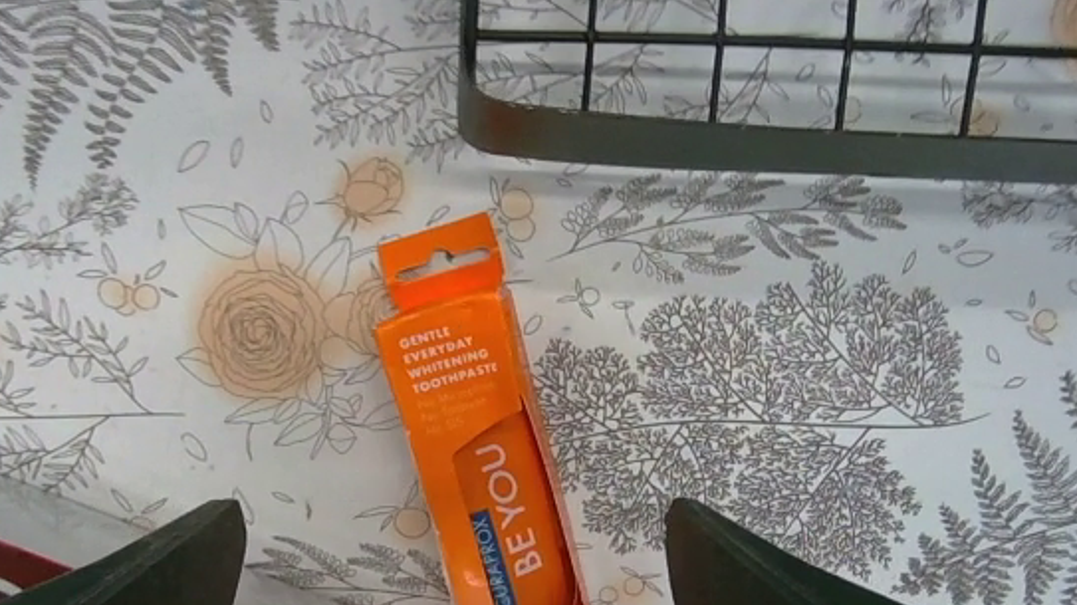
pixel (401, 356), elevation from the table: 3.1 centimeters
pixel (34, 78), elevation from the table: 0.0 centimeters
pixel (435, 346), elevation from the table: 2.9 centimeters
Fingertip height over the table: 10.4 centimeters
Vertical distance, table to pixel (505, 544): 2.5 centimeters
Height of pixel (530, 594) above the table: 2.6 centimeters
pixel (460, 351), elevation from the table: 2.8 centimeters
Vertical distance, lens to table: 24.8 centimeters
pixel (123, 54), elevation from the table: 0.0 centimeters
